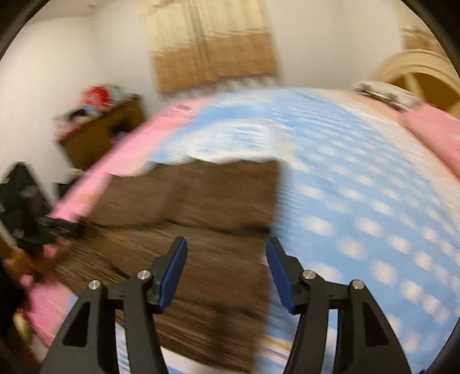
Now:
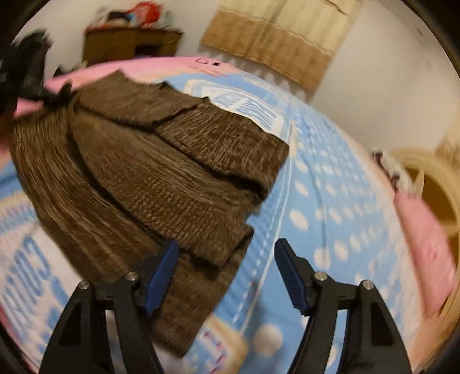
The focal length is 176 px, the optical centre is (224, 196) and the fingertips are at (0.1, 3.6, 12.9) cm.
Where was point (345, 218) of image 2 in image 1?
[364, 189]
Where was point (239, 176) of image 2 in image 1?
[252, 224]
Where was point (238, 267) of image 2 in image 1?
[269, 298]
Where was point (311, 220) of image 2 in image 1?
[334, 220]
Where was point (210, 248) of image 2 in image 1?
[238, 296]
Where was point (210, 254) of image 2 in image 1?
[240, 300]
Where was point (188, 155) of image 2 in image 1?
[206, 229]
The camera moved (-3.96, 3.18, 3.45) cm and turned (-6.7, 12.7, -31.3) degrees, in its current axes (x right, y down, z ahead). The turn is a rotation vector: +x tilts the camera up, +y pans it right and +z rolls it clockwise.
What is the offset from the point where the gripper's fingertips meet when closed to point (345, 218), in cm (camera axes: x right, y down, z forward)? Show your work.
In image 1: (364, 189)
Lens distortion: too large to triangulate
Estimated depth: about 23.5 cm
Right of the camera: about 19.6 cm
Down from the camera: about 3.5 cm
Offset = (right, down, depth) - fingertips = (19.6, 3.5, 23.5) - (0.1, 3.6, 12.9) = (19.5, -0.1, 10.6) cm
Between the fingers? no
